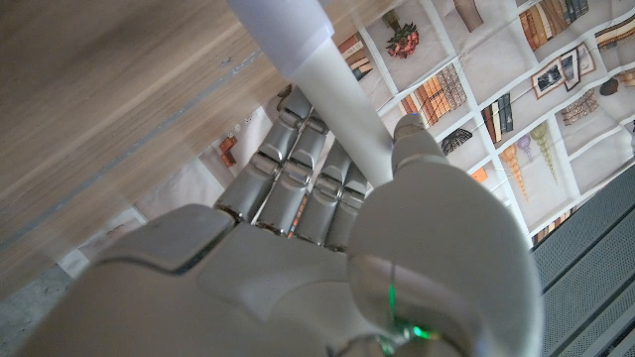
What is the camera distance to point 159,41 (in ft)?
0.506

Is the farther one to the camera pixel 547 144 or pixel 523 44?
pixel 547 144

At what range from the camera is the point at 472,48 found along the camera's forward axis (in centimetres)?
60.0

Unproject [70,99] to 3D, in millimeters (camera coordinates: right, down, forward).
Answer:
(-165, -53, 146)

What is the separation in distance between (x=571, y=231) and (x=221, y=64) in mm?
1971

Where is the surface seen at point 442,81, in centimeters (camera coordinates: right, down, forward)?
(32.9, -26.4, 60.2)

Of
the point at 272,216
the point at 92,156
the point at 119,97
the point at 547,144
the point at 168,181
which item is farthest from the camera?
the point at 547,144

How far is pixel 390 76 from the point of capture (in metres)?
0.578

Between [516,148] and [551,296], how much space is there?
1.080 m

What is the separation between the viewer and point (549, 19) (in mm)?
622

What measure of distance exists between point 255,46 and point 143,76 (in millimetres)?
124

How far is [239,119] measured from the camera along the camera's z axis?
49.7 cm

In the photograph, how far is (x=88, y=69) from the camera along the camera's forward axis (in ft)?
0.446

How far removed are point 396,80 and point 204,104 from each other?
48.1cm

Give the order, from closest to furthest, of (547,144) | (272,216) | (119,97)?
(272,216), (119,97), (547,144)

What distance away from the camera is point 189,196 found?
538 millimetres

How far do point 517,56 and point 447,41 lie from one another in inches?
8.61

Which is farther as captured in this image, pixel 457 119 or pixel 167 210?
pixel 457 119

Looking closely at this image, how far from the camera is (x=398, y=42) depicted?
569mm

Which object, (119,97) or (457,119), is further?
(457,119)

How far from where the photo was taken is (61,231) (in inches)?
13.35

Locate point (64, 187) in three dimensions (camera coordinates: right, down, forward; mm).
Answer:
(-274, 2, 236)

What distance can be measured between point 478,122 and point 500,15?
0.264 m
